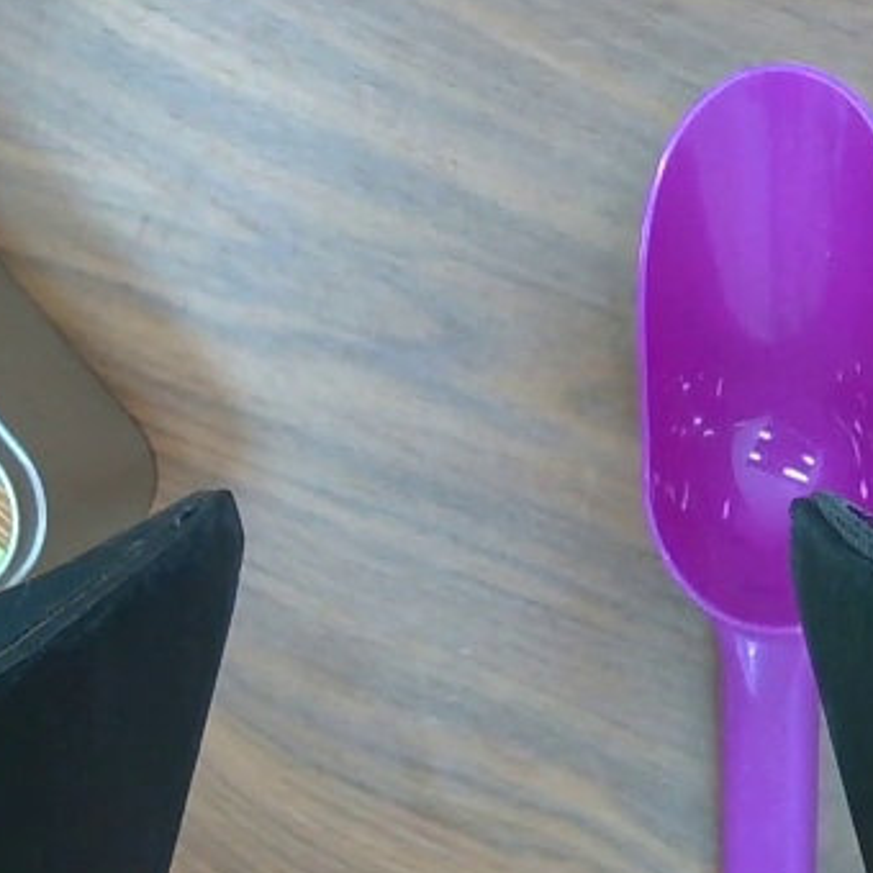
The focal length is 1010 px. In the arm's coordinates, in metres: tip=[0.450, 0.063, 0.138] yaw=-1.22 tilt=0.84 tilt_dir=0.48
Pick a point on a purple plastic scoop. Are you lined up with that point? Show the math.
Purple plastic scoop: pixel (774, 296)
Going straight down, the gripper lands at: (579, 439)
Gap right in the picture ≈ 0.046 m
Gap up in the picture ≈ 0.036 m
Picture right, in the arm's axes = (cos(yaw), sin(yaw)) = (cos(-1.22), sin(-1.22)) = (0.344, -0.939)
Picture up, in the arm's axes = (-sin(yaw), cos(yaw)) = (0.939, 0.344)
Move = gap right · picture right + gap up · picture up = 0.046 · (0.344, -0.939) + 0.036 · (0.939, 0.344) = (0.050, -0.031) m
New position = tip + move = (0.450, 0.063) + (0.050, -0.031) = (0.500, 0.032) m
Distance to move = √(0.050² + (-0.031)²) = 0.059 m
Lined up (within 0.02 m)? 0.059 ≥ 0.02, so no
